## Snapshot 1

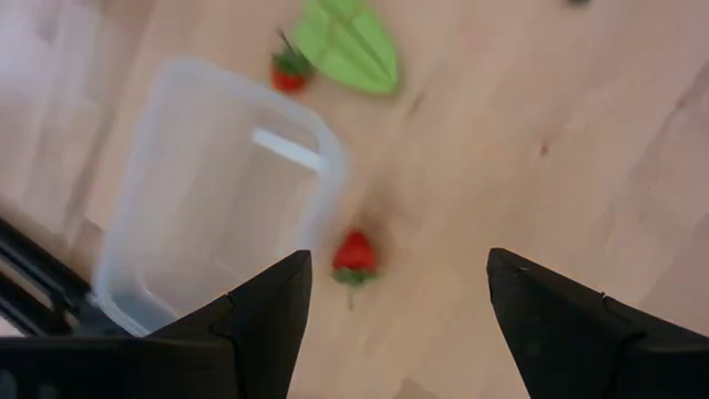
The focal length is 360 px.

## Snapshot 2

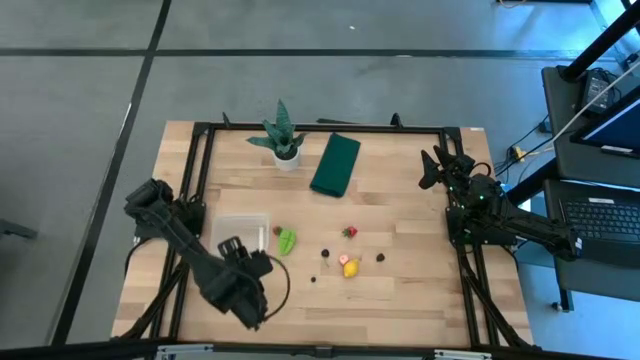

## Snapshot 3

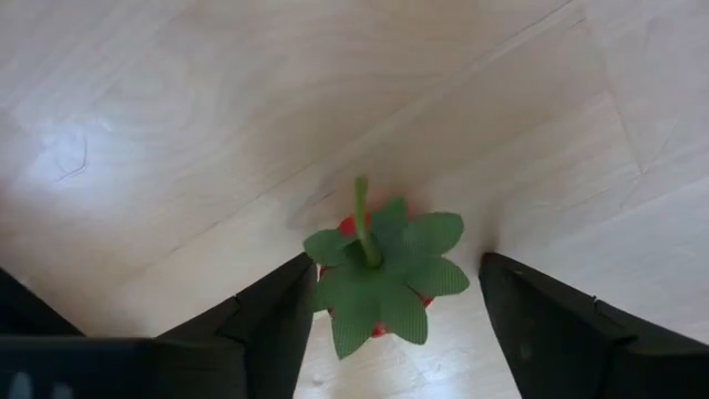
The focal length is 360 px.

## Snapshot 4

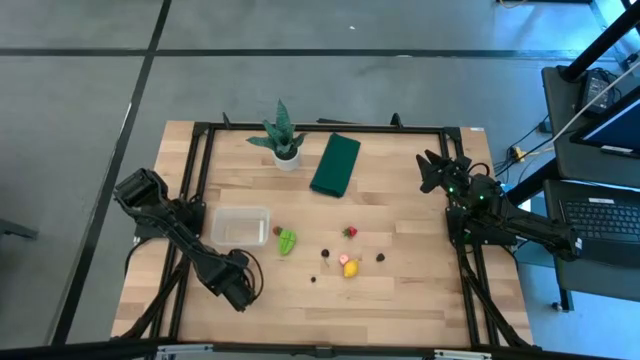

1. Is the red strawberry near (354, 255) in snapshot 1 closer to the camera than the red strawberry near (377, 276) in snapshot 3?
No.
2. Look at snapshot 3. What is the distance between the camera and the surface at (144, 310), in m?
0.141 m.
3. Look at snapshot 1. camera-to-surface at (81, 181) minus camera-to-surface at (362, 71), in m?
0.097 m.
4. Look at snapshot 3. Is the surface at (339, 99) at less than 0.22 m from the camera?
Yes.
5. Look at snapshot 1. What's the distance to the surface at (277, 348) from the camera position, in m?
0.083 m.
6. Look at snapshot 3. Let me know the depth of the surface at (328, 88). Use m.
0.094 m.
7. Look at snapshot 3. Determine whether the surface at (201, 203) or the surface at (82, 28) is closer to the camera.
The surface at (82, 28).
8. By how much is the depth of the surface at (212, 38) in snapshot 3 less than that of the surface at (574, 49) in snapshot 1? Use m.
0.134 m.
